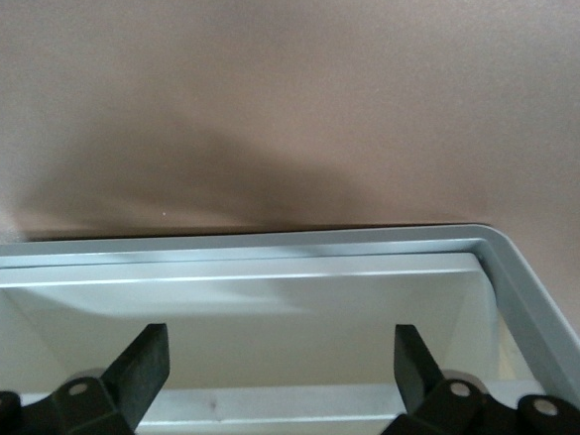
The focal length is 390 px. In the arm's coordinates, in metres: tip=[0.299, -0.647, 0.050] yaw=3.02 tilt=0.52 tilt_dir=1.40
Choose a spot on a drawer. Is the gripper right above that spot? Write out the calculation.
Drawer: at (500, 267)
Where the gripper would land: (286, 286)
Gap right in the image ≈ 0.101 m
Gap up in the image ≈ 0.017 m
Image right, in the arm's axes = (cos(yaw), sin(yaw)) = (cos(3.02), sin(3.02)) = (-0.993, 0.121)
Image up, in the arm's axes = (-sin(yaw), cos(yaw)) = (-0.121, -0.993)
Move = gap right × image right + gap up × image up = 0.101 × (-0.993, 0.121) + 0.017 × (-0.121, -0.993) = (-0.102, -0.005) m
Target = tip + move = (0.299, -0.647) + (-0.102, -0.005) = (0.197, -0.652) m
Length of the move = √((-0.102)² + (-0.005)²) = 0.102 m
Lined up (within 0.02 m)? 0.102 ≥ 0.02, so no
